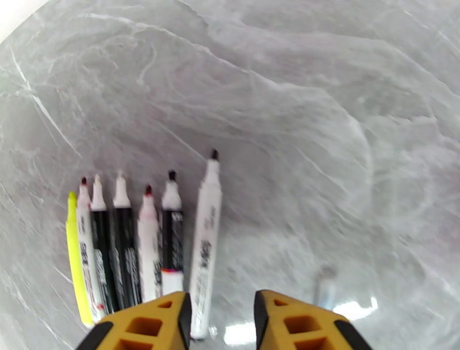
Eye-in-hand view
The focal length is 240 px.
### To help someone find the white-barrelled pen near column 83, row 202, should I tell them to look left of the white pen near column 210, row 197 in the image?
Yes

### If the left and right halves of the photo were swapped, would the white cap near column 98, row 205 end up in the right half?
Yes

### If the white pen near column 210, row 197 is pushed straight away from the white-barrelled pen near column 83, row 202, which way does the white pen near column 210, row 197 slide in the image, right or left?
Right

